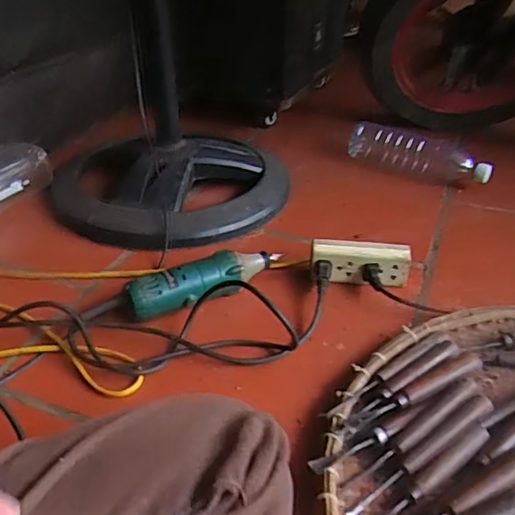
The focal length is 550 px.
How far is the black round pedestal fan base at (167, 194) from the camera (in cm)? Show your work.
Edges: (48, 199), (290, 187)
True size parallel to the image plane ≈ 40.6 cm
Apparent size = √((290 − 48)² + (199 − 187)²) = 242 px
Depth = focal length × true size / apparent size = 550 × 40.6 / 242 = 92.3 cm
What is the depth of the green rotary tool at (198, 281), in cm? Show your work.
Edges: (127, 305), (280, 254)
True size parallel to the image plane ≈ 20.5 cm
Apparent size = √((280 − 127)² + (305 − 254)²) = 161 px
Depth = focal length × true size / apparent size = 550 × 20.5 / 161 = 70.0 cm
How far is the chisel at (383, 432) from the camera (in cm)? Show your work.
Edges: (308, 466), (478, 387)
True size parallel to the image plane ≈ 17.1 cm
Apparent size = √((478 − 308)² + (466 − 387)²) = 187 px
Depth = focal length × true size / apparent size = 550 × 17.1 / 187 = 50.3 cm
